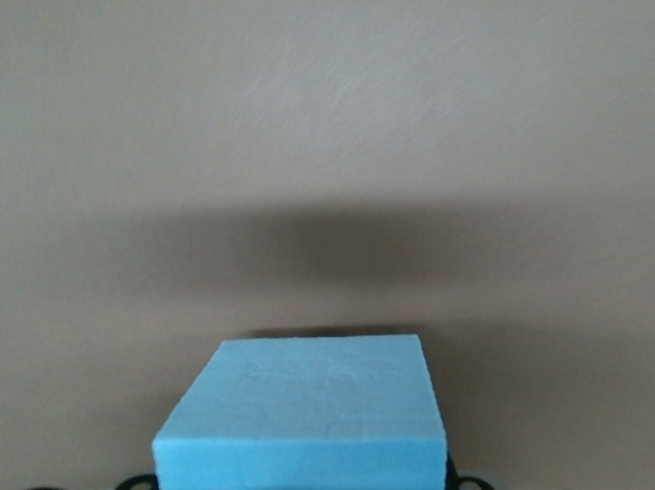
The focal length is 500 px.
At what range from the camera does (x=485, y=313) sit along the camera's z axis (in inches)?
6.52

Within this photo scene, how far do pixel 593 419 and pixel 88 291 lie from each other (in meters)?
0.180

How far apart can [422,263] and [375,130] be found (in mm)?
46

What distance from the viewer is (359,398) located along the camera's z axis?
0.395 ft

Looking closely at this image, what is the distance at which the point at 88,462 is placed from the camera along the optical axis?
0.617 ft

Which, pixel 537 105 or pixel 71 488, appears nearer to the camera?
pixel 537 105

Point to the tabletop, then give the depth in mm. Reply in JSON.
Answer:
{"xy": [348, 127], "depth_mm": 157}

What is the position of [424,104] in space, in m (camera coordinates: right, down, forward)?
(0.030, -0.043, 0.154)

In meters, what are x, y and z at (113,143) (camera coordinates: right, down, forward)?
(-0.068, -0.033, 0.164)

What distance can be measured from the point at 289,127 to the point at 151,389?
10.4cm

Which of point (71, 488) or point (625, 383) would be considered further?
point (71, 488)

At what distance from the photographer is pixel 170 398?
18.0 cm

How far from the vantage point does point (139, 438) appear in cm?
18.4

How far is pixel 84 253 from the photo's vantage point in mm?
172

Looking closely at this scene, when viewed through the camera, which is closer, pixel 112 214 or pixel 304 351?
pixel 304 351

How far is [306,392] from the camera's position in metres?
0.125

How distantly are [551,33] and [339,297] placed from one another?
105 mm

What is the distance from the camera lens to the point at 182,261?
0.170m
